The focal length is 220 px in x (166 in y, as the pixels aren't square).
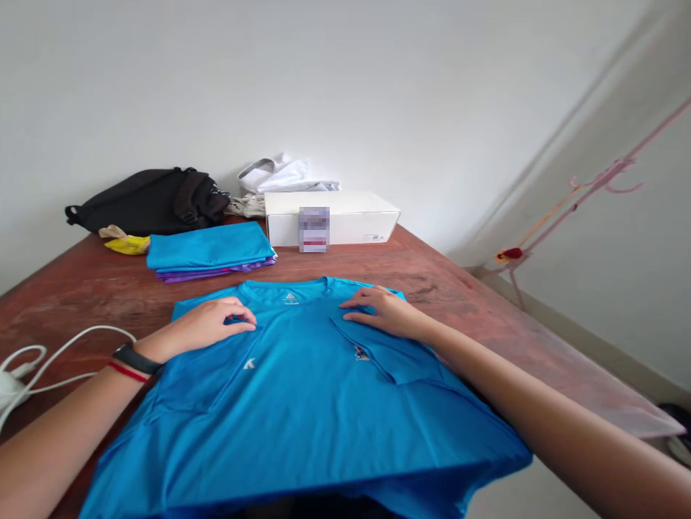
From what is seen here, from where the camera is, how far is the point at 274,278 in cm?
46.7

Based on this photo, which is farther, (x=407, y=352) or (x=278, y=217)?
(x=278, y=217)

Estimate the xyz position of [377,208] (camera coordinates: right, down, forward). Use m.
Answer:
(0.077, -0.174, 0.614)

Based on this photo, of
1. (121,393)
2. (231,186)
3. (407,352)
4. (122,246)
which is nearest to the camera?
(121,393)

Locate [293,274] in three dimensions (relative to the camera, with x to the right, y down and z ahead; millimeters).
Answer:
(-116, 45, 487)

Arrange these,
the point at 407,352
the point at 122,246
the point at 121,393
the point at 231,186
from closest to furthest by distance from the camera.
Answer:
the point at 121,393
the point at 407,352
the point at 122,246
the point at 231,186

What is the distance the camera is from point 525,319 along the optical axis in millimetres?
506

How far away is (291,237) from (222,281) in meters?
0.218

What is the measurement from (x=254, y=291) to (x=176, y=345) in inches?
7.67

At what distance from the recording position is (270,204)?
0.558 meters

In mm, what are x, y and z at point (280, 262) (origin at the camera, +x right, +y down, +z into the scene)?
(-158, 8, 530)

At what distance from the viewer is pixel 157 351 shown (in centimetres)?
22.1

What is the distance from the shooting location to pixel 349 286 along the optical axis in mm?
483

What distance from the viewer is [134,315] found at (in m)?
0.321

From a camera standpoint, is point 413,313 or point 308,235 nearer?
point 413,313

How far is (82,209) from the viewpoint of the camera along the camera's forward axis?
0.467 metres

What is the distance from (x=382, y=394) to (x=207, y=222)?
1.922 feet

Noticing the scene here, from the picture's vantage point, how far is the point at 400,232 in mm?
768

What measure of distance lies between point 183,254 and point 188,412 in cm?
32.1

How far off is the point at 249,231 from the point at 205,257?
14.7 centimetres

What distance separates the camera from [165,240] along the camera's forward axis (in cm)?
39.1

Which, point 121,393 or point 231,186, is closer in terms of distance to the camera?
point 121,393

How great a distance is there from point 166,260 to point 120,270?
0.670ft
